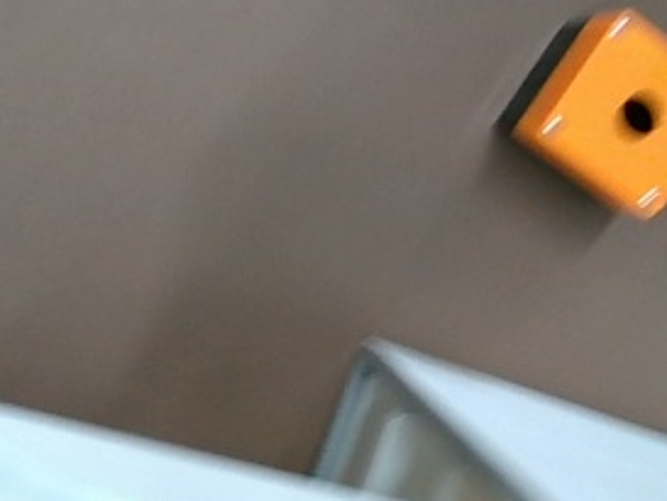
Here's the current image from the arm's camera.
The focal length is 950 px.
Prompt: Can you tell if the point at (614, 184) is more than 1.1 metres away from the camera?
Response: No.

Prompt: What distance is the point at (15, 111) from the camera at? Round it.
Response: 0.47 metres.

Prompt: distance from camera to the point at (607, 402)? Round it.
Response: 0.56 metres.

